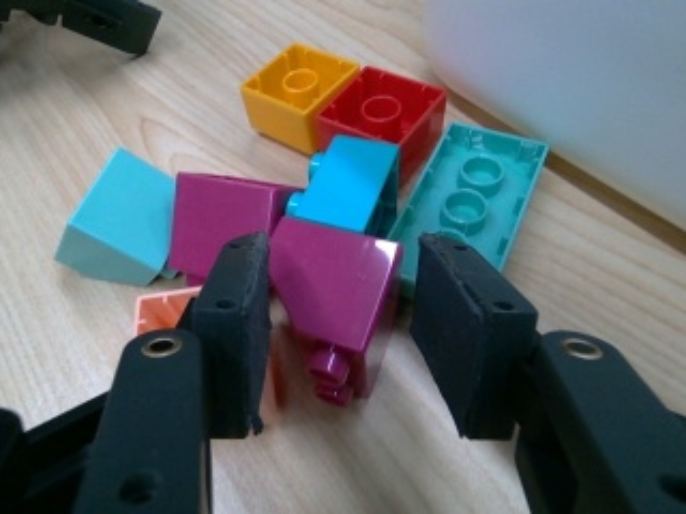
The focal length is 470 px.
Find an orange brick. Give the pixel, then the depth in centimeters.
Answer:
(157, 311), 10.0 centimeters

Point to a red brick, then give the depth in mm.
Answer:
[382, 110], 158 mm

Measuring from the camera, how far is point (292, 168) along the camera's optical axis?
0.561 ft

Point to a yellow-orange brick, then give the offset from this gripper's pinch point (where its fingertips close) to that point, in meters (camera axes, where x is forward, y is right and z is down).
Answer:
[296,91], offset (0.050, -0.016, -0.065)

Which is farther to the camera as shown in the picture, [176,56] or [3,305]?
[176,56]

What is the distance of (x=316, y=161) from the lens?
0.431 ft

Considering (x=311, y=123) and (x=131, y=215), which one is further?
(x=311, y=123)

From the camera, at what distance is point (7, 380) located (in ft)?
0.429

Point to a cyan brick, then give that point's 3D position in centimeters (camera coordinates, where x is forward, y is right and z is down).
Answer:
(350, 180), at (12.4, 0.2, -2.0)

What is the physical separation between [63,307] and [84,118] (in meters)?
0.100

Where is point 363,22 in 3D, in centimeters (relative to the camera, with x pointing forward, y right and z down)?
(22.3, 0.9, -11.2)

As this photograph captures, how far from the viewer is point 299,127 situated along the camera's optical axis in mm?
159

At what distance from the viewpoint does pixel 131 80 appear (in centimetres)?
21.3

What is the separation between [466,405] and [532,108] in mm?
104

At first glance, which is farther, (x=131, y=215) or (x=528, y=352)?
(x=131, y=215)

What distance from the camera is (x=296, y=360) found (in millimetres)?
120

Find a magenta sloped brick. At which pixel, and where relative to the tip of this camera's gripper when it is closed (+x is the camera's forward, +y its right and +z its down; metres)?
(335, 311), offset (-0.024, -0.001, 0.004)

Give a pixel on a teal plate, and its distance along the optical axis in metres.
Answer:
(476, 193), 0.141 metres

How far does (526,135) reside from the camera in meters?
0.157

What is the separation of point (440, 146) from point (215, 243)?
0.252 feet

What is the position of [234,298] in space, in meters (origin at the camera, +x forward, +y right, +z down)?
(0.075, -0.018, 0.007)

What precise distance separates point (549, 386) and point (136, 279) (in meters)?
0.120

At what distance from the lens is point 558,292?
135 millimetres
